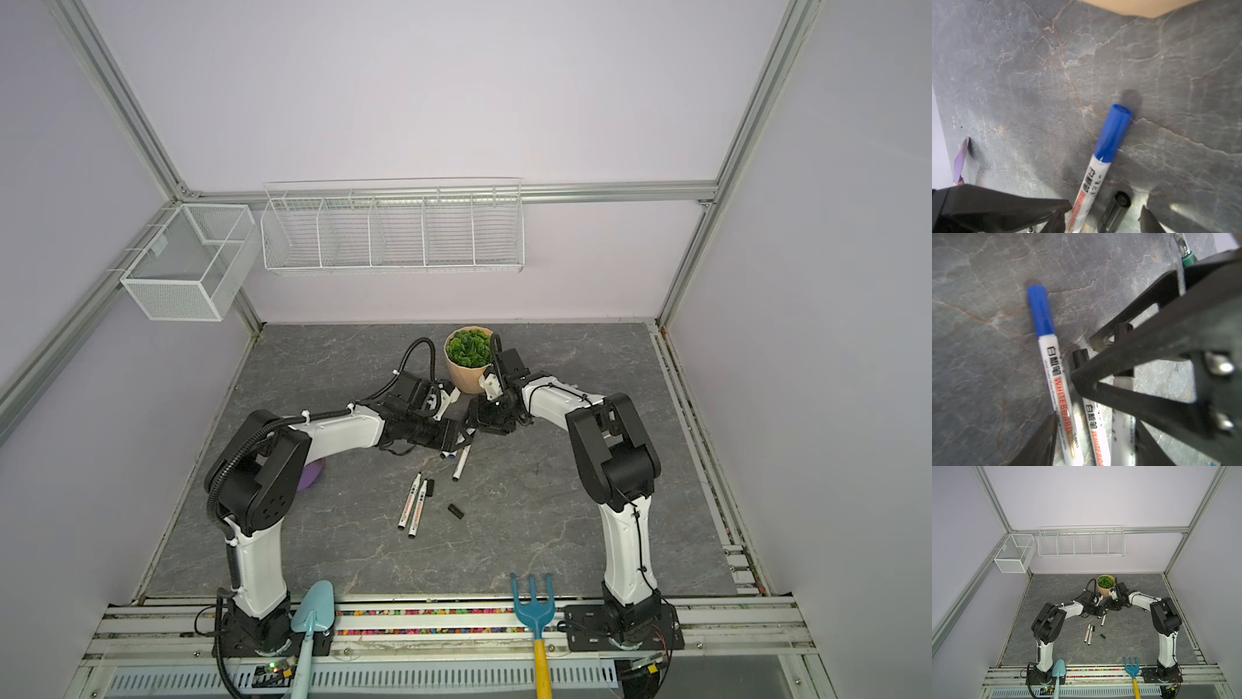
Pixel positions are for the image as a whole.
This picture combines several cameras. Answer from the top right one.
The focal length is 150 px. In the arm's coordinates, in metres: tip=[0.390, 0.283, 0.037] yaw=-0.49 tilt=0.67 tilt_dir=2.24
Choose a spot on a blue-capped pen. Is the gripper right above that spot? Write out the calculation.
Blue-capped pen: pixel (1102, 151)
Where the gripper would land: (1109, 209)
Gap right in the picture: about -0.005 m
Gap up in the picture: about 0.037 m
Picture right, in the arm's axes = (cos(yaw), sin(yaw)) = (cos(-0.49), sin(-0.49)) = (0.882, -0.471)
Picture up, in the arm's axes = (-sin(yaw), cos(yaw)) = (0.471, 0.882)
Move = gap right * picture right + gap up * picture up = -0.005 * (0.882, -0.471) + 0.037 * (0.471, 0.882) = (0.013, 0.035) m
Target = tip + move = (0.390, 0.283) + (0.013, 0.035) = (0.403, 0.318) m
Distance to move = sqrt(0.013^2 + 0.035^2) = 0.037 m
Lined up (within 0.02 m)? 0.037 >= 0.02, so no
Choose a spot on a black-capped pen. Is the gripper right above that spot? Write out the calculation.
Black-capped pen: pixel (1111, 218)
Where the gripper would land: (1109, 209)
Gap right in the picture: about 0.003 m
Gap up in the picture: about -0.005 m
Picture right, in the arm's axes = (cos(yaw), sin(yaw)) = (cos(-0.49), sin(-0.49)) = (0.882, -0.471)
Picture up, in the arm's axes = (-sin(yaw), cos(yaw)) = (0.471, 0.882)
Move = gap right * picture right + gap up * picture up = 0.003 * (0.882, -0.471) + (-0.005) * (0.471, 0.882) = (0.000, -0.006) m
Target = tip + move = (0.390, 0.283) + (0.000, -0.006) = (0.390, 0.277) m
Distance to move = sqrt(0.000^2 + (-0.006)^2) = 0.006 m
Lined up (within 0.02 m)? 0.006 < 0.02, so yes
